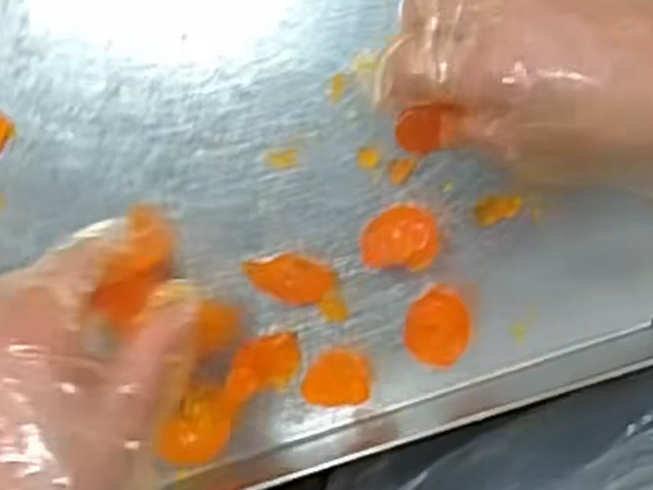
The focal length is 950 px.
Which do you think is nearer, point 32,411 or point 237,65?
point 32,411

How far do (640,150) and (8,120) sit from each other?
0.874ft

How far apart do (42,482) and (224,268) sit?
0.129 meters

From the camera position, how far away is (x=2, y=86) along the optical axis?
416 millimetres

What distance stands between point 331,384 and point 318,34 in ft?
0.477

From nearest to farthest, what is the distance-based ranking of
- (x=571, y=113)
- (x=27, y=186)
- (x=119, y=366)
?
(x=571, y=113)
(x=119, y=366)
(x=27, y=186)

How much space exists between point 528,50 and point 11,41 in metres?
0.228

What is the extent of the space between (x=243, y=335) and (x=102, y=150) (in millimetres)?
100

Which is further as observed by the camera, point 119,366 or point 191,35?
point 191,35

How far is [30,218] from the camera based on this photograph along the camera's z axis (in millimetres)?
420

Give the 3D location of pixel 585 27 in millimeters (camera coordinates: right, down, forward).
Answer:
(84, -71, 305)

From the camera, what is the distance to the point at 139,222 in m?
0.408

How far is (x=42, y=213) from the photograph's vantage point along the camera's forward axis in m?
0.420

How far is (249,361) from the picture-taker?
1.323 feet

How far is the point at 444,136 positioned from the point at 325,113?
55 mm

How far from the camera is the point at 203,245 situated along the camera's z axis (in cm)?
41.2

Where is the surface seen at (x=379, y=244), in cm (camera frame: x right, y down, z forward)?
(2.1, 0.0, 38.4)

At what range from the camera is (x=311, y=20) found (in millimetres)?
397

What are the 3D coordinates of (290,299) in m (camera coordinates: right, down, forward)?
(-0.016, 0.023, 0.414)

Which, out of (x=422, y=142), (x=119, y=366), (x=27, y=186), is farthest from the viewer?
(x=27, y=186)

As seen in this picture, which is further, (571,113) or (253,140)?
(253,140)

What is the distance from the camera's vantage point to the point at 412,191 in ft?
1.290

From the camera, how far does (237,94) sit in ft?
1.330
